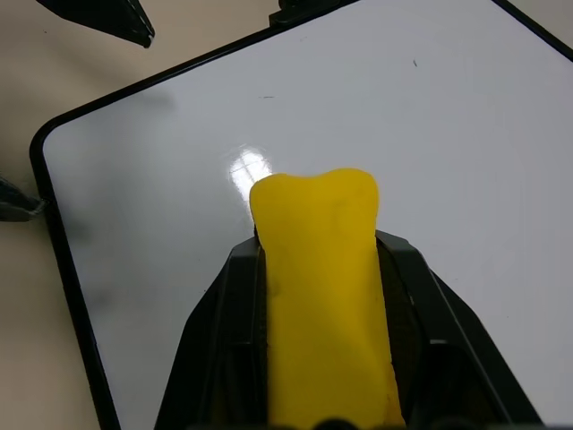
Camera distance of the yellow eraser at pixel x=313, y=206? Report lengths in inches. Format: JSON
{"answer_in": 3.7}
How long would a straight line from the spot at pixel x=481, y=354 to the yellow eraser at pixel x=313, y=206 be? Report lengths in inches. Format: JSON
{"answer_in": 1.9}
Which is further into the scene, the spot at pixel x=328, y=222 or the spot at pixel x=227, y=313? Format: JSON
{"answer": "spot at pixel x=328, y=222"}
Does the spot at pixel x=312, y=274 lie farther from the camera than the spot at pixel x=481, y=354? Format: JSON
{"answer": true}
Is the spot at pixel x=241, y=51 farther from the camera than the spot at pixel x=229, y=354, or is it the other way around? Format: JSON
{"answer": "spot at pixel x=241, y=51"}
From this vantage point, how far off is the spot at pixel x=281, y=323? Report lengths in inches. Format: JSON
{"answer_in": 3.1}
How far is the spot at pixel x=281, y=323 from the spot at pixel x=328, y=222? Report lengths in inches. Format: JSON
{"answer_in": 1.1}
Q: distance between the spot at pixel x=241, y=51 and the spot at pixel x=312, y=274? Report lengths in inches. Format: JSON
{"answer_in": 5.1}
